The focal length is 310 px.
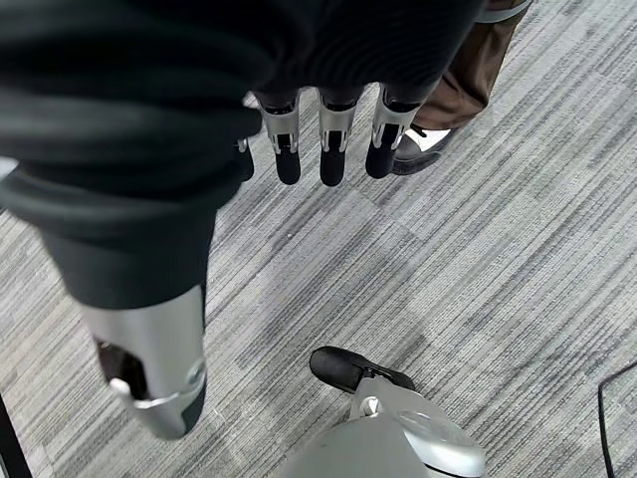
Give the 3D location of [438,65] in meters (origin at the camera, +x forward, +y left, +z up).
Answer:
(0.089, -0.039, 0.053)

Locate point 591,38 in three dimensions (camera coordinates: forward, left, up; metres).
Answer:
(0.578, -0.547, 0.405)

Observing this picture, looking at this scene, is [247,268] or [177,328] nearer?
[177,328]

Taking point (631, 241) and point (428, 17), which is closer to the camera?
point (428, 17)

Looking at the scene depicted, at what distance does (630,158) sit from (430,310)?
1.380 ft

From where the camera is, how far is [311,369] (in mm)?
577

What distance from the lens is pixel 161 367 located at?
6.9cm

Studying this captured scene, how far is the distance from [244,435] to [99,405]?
337 mm

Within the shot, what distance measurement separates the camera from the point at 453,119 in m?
0.541

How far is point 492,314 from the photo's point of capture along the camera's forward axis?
1.729 feet

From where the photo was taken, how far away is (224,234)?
2.230 ft

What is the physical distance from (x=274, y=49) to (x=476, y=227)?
58.8 cm

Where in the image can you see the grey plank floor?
[479,258]

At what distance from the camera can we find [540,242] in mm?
531

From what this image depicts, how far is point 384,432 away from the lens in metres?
0.255

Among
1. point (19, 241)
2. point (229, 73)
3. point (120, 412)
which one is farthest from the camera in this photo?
point (19, 241)

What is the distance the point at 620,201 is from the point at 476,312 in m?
0.298

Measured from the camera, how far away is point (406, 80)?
3.68 inches
